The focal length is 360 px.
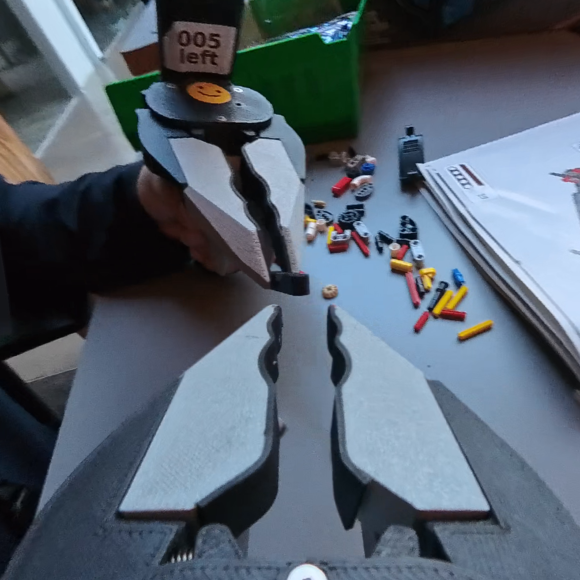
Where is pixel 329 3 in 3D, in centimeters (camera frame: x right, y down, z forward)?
(5.2, -35.5, 50.8)

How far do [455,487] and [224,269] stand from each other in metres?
0.224

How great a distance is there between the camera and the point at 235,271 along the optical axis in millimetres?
296

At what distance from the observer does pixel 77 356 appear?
53.76 inches

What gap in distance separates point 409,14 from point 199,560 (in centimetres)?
66.2

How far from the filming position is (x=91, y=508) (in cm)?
6.0

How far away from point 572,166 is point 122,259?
386 mm

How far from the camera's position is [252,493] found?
0.064 m

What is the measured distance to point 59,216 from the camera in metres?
0.336

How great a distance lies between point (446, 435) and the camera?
0.241 ft

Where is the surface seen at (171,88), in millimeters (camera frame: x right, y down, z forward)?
(-70, -118, 238)

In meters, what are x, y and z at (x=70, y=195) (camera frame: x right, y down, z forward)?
(-0.192, -0.079, 0.338)

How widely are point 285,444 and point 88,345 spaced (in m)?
0.208

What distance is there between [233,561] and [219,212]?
0.151 meters

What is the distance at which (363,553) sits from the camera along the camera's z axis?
0.506 ft

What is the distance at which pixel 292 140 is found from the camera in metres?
0.234

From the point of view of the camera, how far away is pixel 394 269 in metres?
0.278
